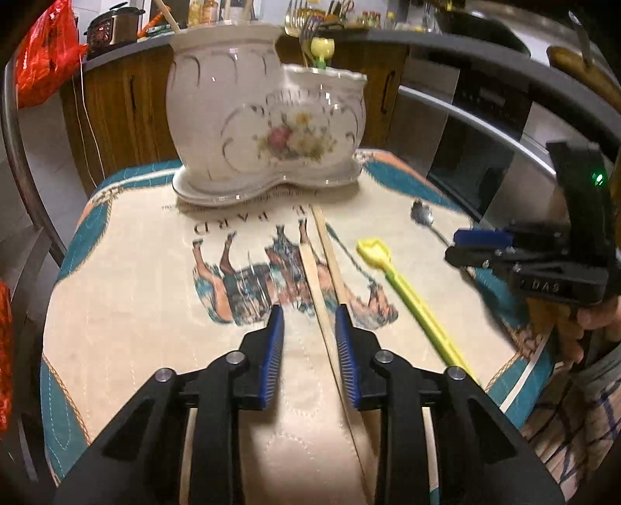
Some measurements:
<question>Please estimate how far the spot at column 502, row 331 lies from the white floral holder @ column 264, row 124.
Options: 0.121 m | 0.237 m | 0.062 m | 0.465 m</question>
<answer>0.237 m</answer>
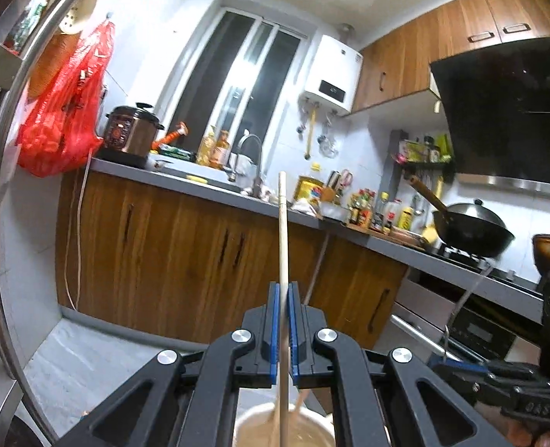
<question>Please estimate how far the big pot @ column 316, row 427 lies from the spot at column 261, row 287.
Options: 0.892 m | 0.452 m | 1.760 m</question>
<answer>0.892 m</answer>
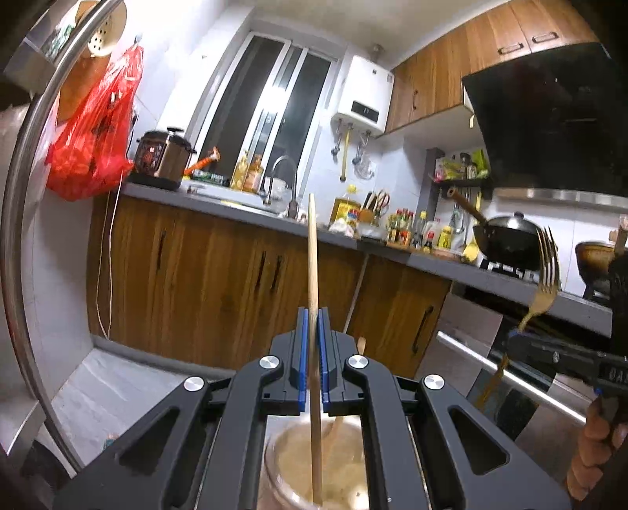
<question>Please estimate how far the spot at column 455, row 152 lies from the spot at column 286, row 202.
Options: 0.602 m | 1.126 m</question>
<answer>1.126 m</answer>
